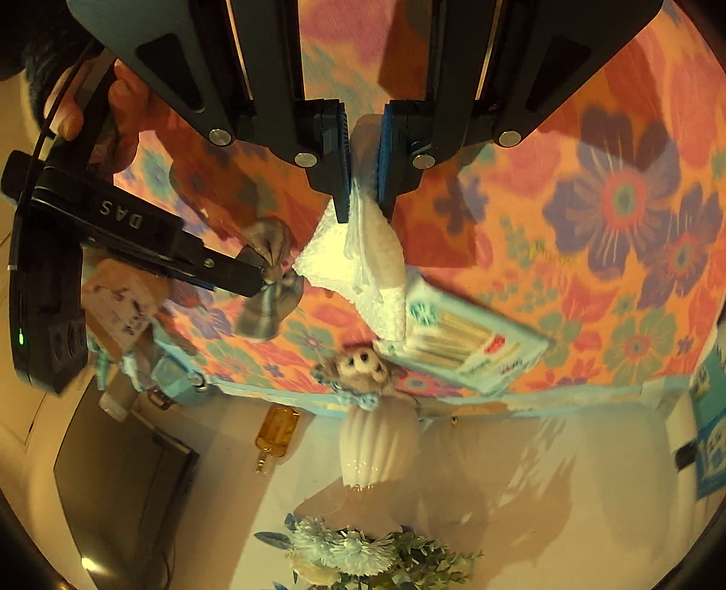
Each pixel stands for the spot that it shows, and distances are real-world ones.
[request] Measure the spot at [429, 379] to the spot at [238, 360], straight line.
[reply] about 25.5 cm
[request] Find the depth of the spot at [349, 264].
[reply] about 13.1 cm
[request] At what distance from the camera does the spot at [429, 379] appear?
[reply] about 26.8 cm
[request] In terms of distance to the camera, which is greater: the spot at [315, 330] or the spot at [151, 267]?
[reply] the spot at [315, 330]
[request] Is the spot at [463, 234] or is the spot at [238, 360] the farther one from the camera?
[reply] the spot at [238, 360]
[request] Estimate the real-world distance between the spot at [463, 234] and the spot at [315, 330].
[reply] about 16.4 cm
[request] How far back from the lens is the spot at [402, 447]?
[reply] about 25.3 cm
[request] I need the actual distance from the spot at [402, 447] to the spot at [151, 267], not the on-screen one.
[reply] about 27.8 cm
